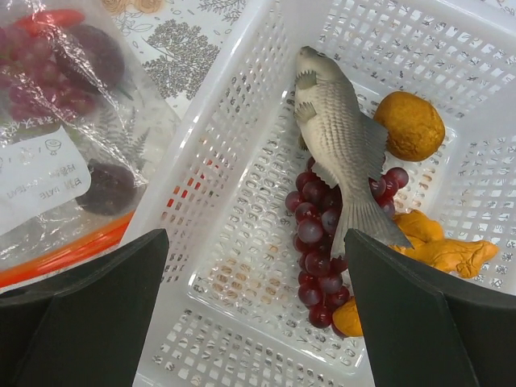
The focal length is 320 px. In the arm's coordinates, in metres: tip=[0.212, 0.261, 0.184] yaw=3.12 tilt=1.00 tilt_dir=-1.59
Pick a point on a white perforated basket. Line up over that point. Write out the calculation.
White perforated basket: pixel (230, 326)
Spot straight below the gripper: (257, 237)
Offset right in the image: about -0.026 m
Offset up in the image: about -0.085 m
Image right, in the arm's axes = (cos(yaw), sin(yaw)) = (cos(3.12), sin(3.12)) = (-1.000, 0.022)
Image up, in the arm's axes = (-sin(yaw), cos(yaw)) = (-0.022, -1.000)
Move = offset right * image right + offset up * image up = -0.026 * (-1.000, 0.022) + (-0.085) * (-0.022, -1.000) = (0.028, 0.084) m
Goal = tip + move = (0.212, 0.261) + (0.028, 0.084) = (0.240, 0.345) m
Length of the move = sqrt(0.028^2 + 0.084^2) = 0.089 m
Lined up before the move (within 0.02 m)? 0.089 >= 0.02, so no
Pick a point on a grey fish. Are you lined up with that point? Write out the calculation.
Grey fish: pixel (344, 141)
Spot straight below the gripper: (257, 237)
Offset right in the image: about 0.070 m
Offset up in the image: about 0.078 m
Image right, in the arm's axes = (cos(yaw), sin(yaw)) = (cos(3.12), sin(3.12)) = (-1.000, 0.022)
Image up, in the arm's axes = (-sin(yaw), cos(yaw)) = (-0.022, -1.000)
Move = offset right * image right + offset up * image up = 0.070 * (-1.000, 0.022) + 0.078 * (-0.022, -1.000) = (-0.072, -0.076) m
Goal = tip + move = (0.212, 0.261) + (-0.072, -0.076) = (0.140, 0.185) m
Length of the move = sqrt((-0.072)^2 + (-0.076)^2) = 0.105 m
Lined up (within 0.02 m)? 0.105 >= 0.02, so no
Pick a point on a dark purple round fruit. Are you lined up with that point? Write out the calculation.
Dark purple round fruit: pixel (111, 193)
Spot straight below the gripper: (257, 237)
Offset right in the image: about -0.148 m
Offset up in the image: about 0.044 m
Image right, in the arm's axes = (cos(yaw), sin(yaw)) = (cos(3.12), sin(3.12)) = (-1.000, 0.022)
Image up, in the arm's axes = (-sin(yaw), cos(yaw)) = (-0.022, -1.000)
Move = offset right * image right + offset up * image up = -0.148 * (-1.000, 0.022) + 0.044 * (-0.022, -1.000) = (0.147, -0.047) m
Goal = tip + move = (0.212, 0.261) + (0.147, -0.047) = (0.359, 0.214) m
Length of the move = sqrt(0.147^2 + (-0.047)^2) = 0.154 m
Lined up (within 0.02 m)? 0.154 >= 0.02, so no
